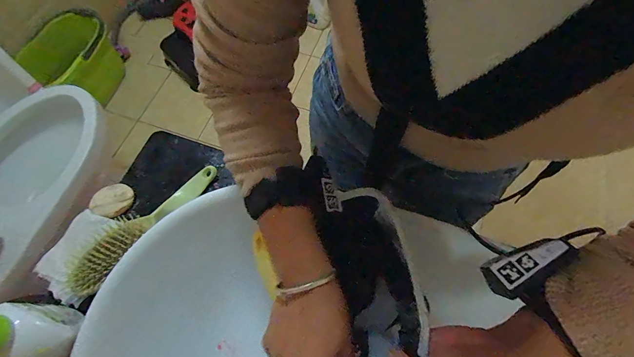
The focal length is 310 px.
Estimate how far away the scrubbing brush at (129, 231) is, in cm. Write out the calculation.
Opposite edges: (72, 294), (210, 165)
Physical span across the view ≈ 24.9 cm
Span in the image = √((210 - 72)² + (294 - 165)²) = 189 px
Distance from the camera = focal length · physical span / span in the image = 310 · 24.9 / 189 = 40.8 cm
